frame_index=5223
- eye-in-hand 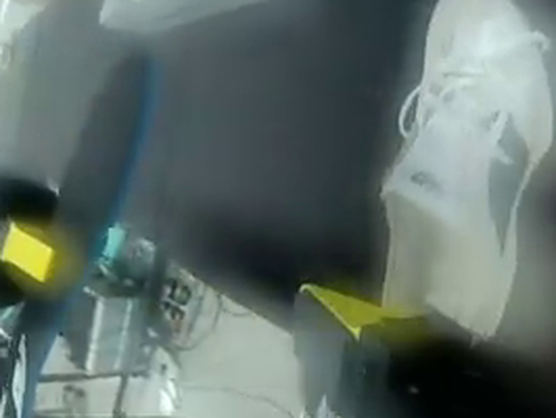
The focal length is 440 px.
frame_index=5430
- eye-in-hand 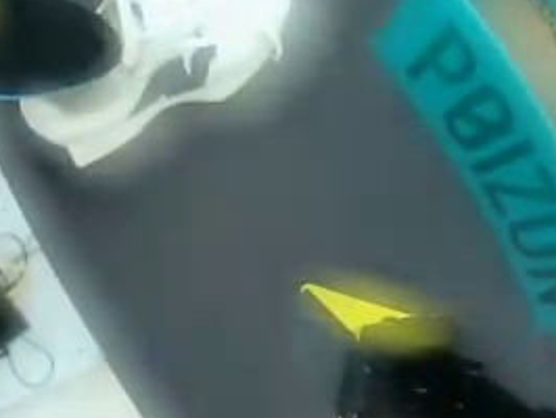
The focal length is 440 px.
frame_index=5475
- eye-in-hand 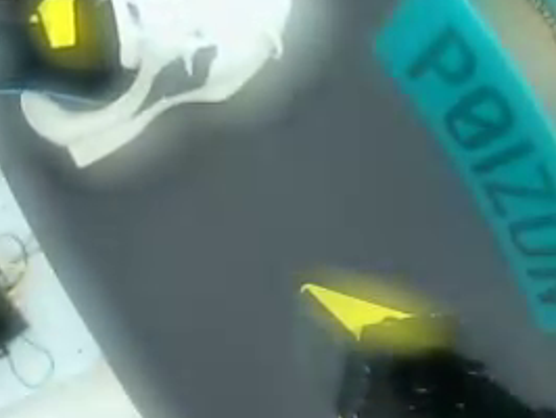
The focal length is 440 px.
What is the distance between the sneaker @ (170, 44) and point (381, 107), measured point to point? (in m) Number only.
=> 0.236
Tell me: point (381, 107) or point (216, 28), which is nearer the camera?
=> point (216, 28)
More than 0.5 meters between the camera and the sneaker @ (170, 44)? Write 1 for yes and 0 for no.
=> 0
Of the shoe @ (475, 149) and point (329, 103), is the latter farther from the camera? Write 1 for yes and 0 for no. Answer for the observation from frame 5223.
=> 1
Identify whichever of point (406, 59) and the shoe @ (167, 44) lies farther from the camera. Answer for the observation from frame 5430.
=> point (406, 59)
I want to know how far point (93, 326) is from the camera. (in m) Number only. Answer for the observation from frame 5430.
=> 0.386
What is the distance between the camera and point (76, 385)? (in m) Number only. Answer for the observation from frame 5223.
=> 2.750
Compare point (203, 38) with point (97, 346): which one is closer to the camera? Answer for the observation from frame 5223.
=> point (203, 38)
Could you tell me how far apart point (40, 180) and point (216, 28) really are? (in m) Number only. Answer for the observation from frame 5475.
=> 0.228
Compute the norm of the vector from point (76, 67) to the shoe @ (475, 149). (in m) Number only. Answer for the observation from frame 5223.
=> 1.118
